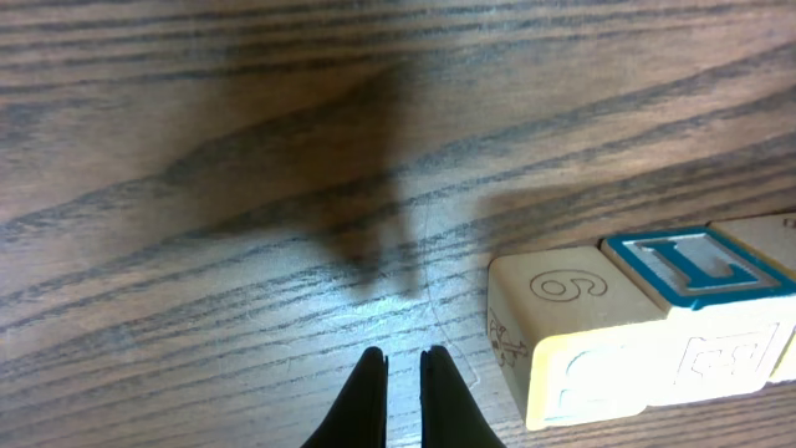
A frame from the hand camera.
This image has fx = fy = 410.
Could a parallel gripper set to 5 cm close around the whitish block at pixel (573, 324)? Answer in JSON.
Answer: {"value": true}
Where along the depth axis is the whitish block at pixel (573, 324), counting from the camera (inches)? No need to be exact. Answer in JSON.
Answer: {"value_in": 3}
